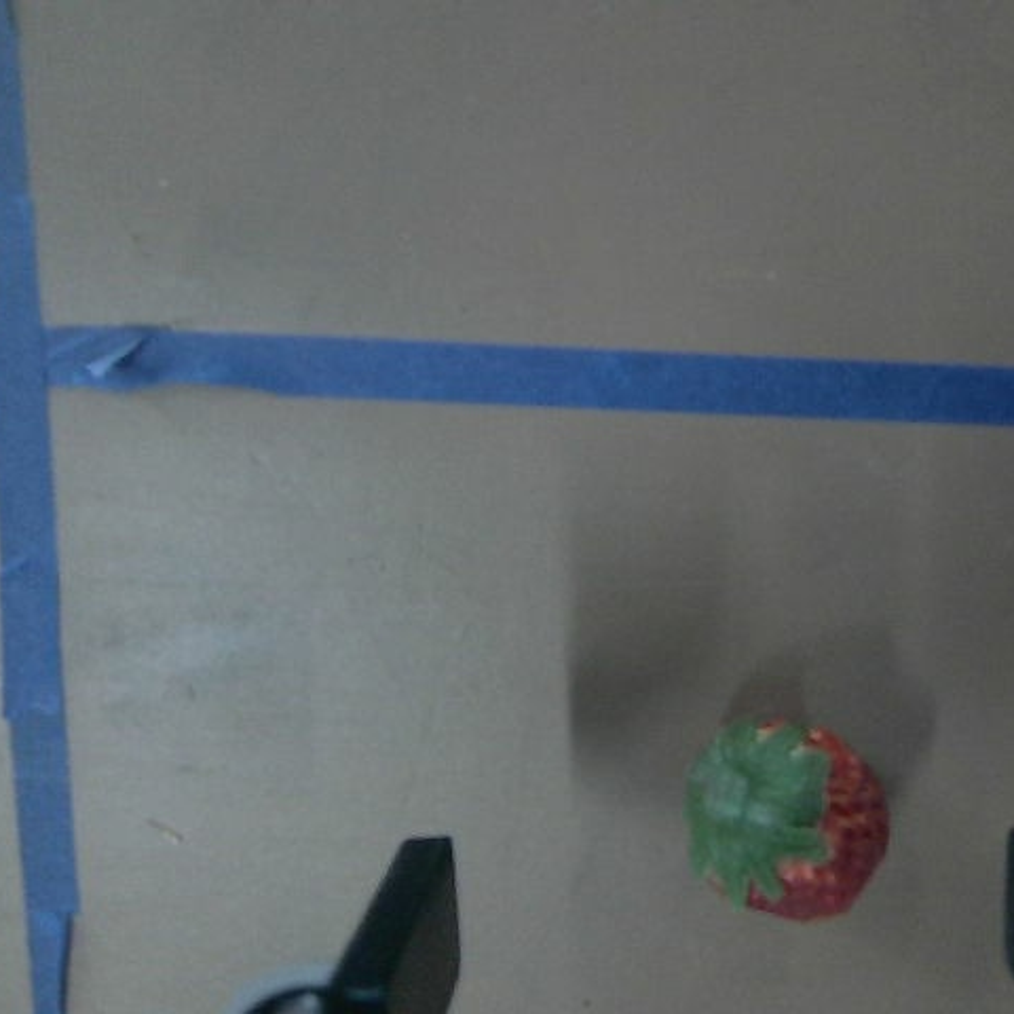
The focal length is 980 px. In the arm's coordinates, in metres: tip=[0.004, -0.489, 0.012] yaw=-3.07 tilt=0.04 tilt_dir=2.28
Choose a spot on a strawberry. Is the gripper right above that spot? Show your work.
Strawberry: at (786, 808)
Spot straight below the gripper: (725, 863)
Gap right in the image ~ 0.009 m
Gap up in the image ~ 0.013 m
Image right, in the arm's axes = (cos(yaw), sin(yaw)) = (cos(-3.07), sin(-3.07)) = (-0.997, -0.072)
Image up, in the arm's axes = (-sin(yaw), cos(yaw)) = (0.072, -0.997)
Move = gap right * image right + gap up * image up = 0.009 * (-0.997, -0.072) + 0.013 * (0.072, -0.997) = (-0.008, -0.014) m
New position = tip + move = (0.004, -0.489) + (-0.008, -0.014) = (-0.004, -0.503) m
Length of the move = sqrt((-0.008)**2 + (-0.014)**2) = 0.016 m
Lined up (within 0.02 m)? 0.016 < 0.02, so yes
